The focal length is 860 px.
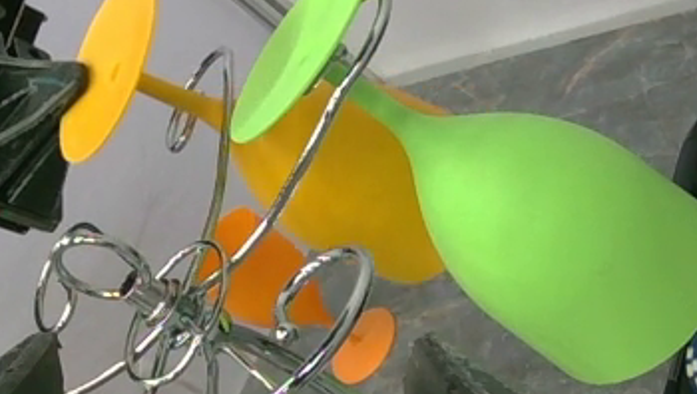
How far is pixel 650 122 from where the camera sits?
26.05 inches

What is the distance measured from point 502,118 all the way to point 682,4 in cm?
45.9

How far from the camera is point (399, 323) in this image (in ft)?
2.43

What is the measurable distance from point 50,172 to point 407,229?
0.521 ft

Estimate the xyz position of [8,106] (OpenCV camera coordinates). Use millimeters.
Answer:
(-146, -39, 356)

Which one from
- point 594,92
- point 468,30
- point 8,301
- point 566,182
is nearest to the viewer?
point 566,182

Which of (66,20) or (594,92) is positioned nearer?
(594,92)

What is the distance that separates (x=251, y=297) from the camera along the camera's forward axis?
66.4 centimetres

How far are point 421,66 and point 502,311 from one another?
0.69 meters

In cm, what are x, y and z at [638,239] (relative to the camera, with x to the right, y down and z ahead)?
(9.6, 1.5, 30.4)

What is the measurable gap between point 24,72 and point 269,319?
35.6 centimetres

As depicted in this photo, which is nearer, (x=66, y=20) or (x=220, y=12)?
(x=66, y=20)

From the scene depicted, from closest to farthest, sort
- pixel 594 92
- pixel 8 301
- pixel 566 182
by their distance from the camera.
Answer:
pixel 566 182 < pixel 594 92 < pixel 8 301

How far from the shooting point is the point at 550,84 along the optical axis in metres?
0.78

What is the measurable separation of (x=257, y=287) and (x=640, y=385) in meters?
0.28

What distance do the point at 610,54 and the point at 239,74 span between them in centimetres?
40.9

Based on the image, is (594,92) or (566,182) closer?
(566,182)

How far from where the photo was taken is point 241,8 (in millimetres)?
977

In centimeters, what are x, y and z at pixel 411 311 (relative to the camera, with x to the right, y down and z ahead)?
(5.1, 9.8, 73.7)

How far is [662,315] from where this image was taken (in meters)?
0.31

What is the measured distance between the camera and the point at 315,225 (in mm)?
386

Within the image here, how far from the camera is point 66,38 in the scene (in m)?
0.85

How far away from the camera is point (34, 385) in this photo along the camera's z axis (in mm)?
118
